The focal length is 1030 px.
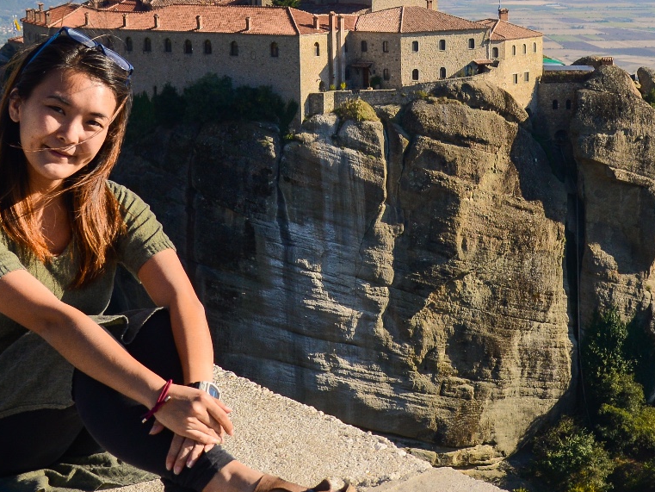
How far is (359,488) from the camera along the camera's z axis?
3.54 metres

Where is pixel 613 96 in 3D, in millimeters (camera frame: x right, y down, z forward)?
(9265, -4886, 32276)

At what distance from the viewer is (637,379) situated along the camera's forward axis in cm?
3199

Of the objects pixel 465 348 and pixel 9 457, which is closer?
pixel 9 457

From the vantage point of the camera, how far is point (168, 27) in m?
33.0

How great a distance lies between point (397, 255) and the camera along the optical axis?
30898 millimetres

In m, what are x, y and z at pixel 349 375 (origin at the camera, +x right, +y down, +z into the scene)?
(0.72, 3.83, 31.09)

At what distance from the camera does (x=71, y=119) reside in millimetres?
3305

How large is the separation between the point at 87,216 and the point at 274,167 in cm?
2777

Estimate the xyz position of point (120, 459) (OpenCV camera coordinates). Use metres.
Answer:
(-0.59, 0.62, 3.20)

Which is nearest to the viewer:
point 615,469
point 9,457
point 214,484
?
point 214,484

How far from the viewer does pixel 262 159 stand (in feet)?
102

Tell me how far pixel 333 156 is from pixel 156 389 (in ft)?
90.8

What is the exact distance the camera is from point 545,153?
33.1 m

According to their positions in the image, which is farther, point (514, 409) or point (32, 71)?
point (514, 409)

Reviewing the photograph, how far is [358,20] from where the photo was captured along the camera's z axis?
108 feet

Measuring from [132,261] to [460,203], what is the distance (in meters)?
27.6

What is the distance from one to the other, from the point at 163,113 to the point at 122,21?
3.28m

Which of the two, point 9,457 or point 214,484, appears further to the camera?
point 9,457

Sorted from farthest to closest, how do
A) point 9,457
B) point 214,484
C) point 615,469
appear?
point 615,469, point 9,457, point 214,484

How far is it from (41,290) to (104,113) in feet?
2.06

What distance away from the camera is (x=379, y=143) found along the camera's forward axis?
30397mm

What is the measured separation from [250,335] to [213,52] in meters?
8.68
